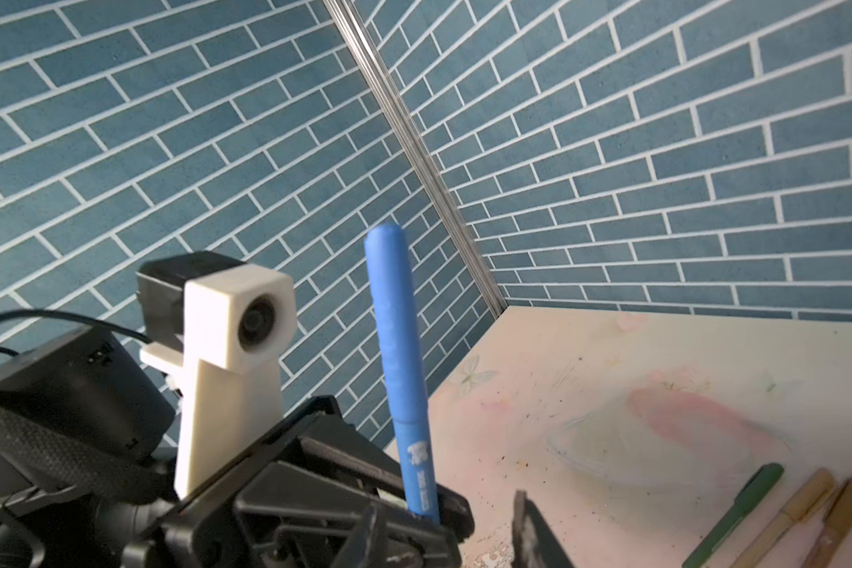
(1) Tell me how much farther the gripper must advance to line up with the pen @ (x=398, y=362). Give it in centimetres.
Solution: 2.7
(2) Should you shift left or right to be lined up with the pen @ (x=398, y=362)?
Solution: left
(3) In the wrist camera, up or down from the end effector centerline, how far is the pen @ (x=398, y=362)? Give it in centimetres.
Solution: up by 2.7
